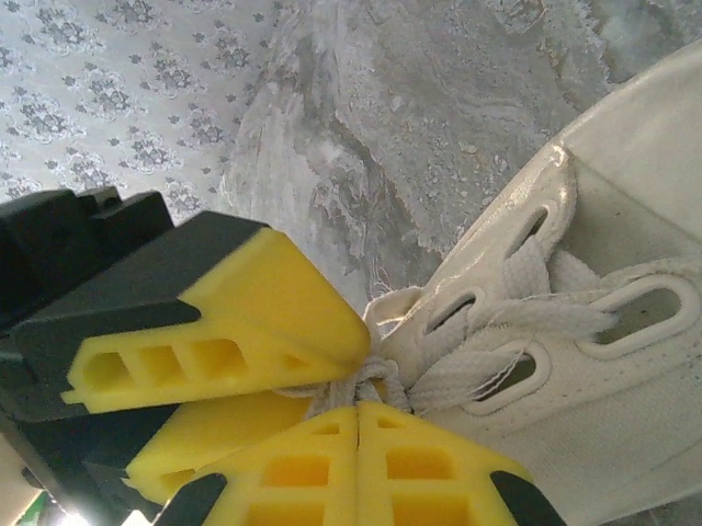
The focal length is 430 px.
(1) Along the direction of approach, how far does the shoe at (x=550, y=342) lie ahead of the tips (cm)?
Solution: 1
(2) In which direction and by how much should the end effector translate sideways to align with the shoe at (x=550, y=342) (cm)?
Solution: right: 4
(3) Which vertical way does the arm shift, in its camera's picture, to aim straight at the shoe at (x=550, y=342)?
Solution: up
